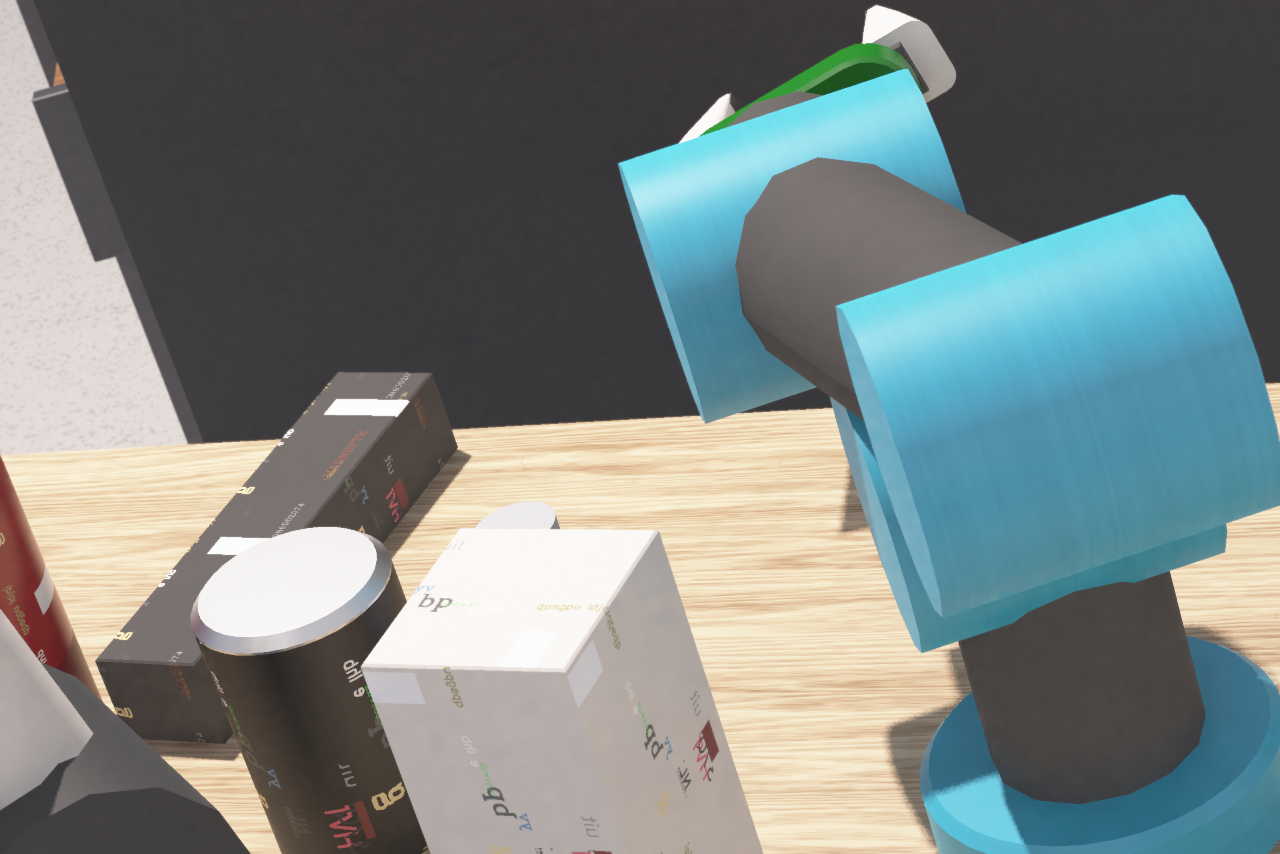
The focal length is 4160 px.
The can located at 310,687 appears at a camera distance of one hundred forty-four centimetres.
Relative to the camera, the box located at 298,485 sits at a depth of one hundred sixty-six centimetres.
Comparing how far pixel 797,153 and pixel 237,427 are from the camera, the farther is pixel 237,427.
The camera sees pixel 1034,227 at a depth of one hundred eighty-six centimetres.
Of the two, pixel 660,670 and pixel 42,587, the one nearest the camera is pixel 660,670.
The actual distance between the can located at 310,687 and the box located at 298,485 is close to twenty-three centimetres.
